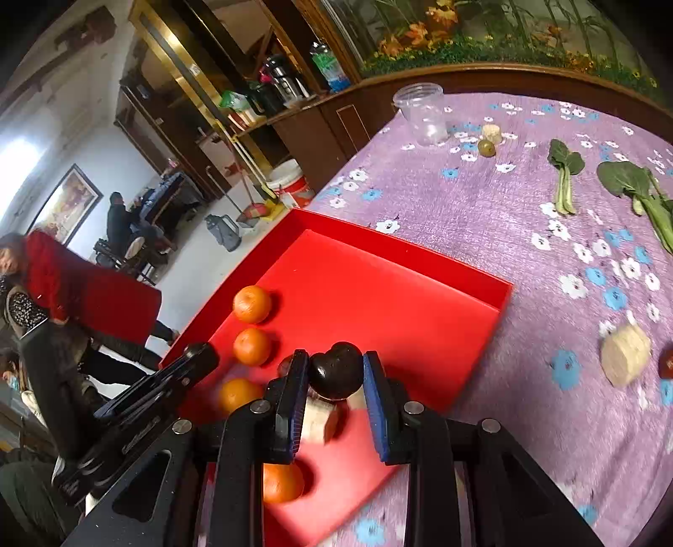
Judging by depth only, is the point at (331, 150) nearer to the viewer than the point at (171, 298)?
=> yes
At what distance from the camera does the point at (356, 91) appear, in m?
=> 1.04 meters
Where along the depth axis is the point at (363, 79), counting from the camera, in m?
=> 1.00 meters
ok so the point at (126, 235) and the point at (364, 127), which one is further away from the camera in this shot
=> the point at (126, 235)
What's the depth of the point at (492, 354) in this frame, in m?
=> 0.15 meters
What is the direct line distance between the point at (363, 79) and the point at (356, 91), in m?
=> 0.08 meters
